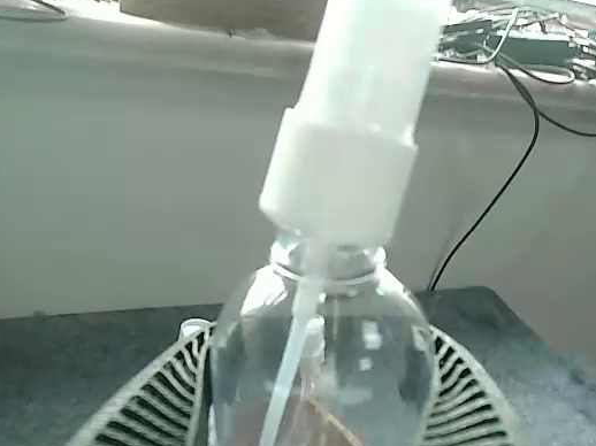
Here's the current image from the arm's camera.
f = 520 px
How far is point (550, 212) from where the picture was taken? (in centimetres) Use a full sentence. Point (550, 212) appears at a camera distance of 62 centimetres.
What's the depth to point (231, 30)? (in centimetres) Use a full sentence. In this image, the depth of point (231, 30) is roughly 42 centimetres.
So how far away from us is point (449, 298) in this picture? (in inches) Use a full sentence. Point (449, 298) lies at roughly 24 inches from the camera.
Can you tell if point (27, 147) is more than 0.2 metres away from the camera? Yep
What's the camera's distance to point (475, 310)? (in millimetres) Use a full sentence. The depth of point (475, 310) is 586 millimetres.
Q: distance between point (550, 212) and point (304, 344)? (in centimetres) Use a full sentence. Point (550, 212) and point (304, 344) are 61 centimetres apart.
